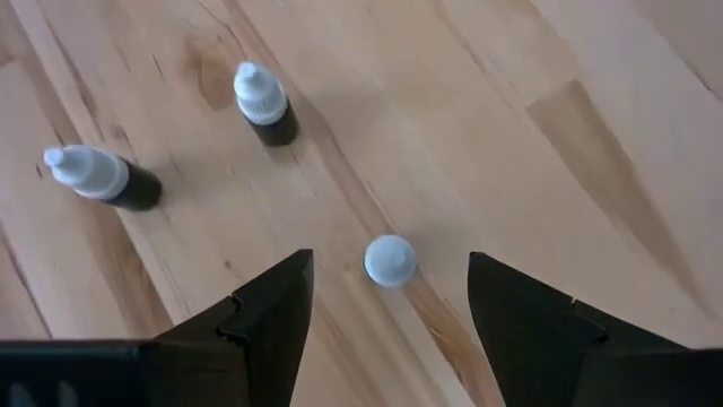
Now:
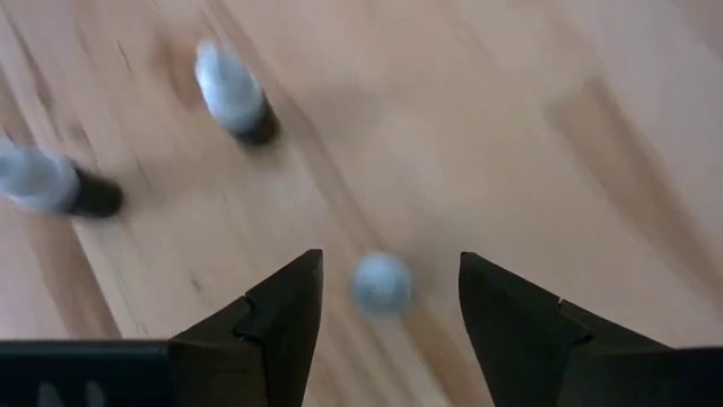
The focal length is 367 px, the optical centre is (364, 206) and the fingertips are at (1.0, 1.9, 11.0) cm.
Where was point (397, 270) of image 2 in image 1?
[404, 251]
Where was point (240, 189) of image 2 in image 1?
[265, 183]
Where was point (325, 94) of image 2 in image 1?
[337, 95]
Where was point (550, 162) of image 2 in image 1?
[537, 158]
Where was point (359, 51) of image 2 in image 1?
[365, 55]
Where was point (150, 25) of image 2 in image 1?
[180, 38]
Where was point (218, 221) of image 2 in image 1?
[246, 210]
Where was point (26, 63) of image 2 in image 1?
[68, 68]
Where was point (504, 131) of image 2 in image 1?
[495, 130]
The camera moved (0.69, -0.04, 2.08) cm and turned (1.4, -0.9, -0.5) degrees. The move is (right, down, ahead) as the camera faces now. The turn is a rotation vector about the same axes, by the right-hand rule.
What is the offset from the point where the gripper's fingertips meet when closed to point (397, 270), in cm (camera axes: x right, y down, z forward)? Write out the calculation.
Match in image 1: (404, 251)
Lens distortion: small
Corrected for the turn = (404, 251) rotated by (-1.4, 0.9, 0.5) degrees = (410, 261)
Parallax in x = 410 - 397 = 13 px
Pixels from centre = 410 - 364 = 46 px
Depth = (focal length × move right - pixels from centre × move ahead) / parallax = (367 × 0.69 - 46 × 2.08) / 13 = (253.23 - 95.68) / 13 = 157.55 / 13 = 12.1 cm
Right of the camera = (x - centre x) × depth / focal length = (397 - 364) × 12.1 / 367 = 1.1 cm
Down from the camera = (y - centre y) × depth / focal length = (270 - 206) × 12.1 / 367 = 2.1 cm
From the fingertips = (right, down, depth) - fingertips = (1.1, 2.1, 12.1) - (1.0, 1.9, 11.0) = (0.1, 0.2, 1.1) cm
Between the fingers? maybe
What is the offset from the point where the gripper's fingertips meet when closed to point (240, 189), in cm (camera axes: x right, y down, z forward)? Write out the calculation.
Match in image 1: (265, 183)
Lens distortion: small
Corrected for the turn = (265, 183) rotated by (-1.4, 0.9, 0.5) degrees = (271, 191)
Parallax in x = 271 - 240 = 31 px
Pixels from centre = 271 - 364 = -93 px
Depth = (focal length × move right - pixels from centre × move ahead) / parallax = (367 × 0.69 - (-93) × 2.08) / 31 = (253.23 - (-193.44)) / 31 = 446.67 / 31 = 14.4 cm
Right of the camera = (x - centre x) × depth / focal length = (240 - 364) × 14.4 / 367 = -4.9 cm
Down from the camera = (y - centre y) × depth / focal length = (189 - 206) × 14.4 / 367 = -0.7 cm
From the fingertips = (right, down, depth) - fingertips = (-4.9, -0.7, 14.4) - (1.0, 1.9, 11.0) = (-5.9, -2.6, 3.4) cm
Between the fingers? no
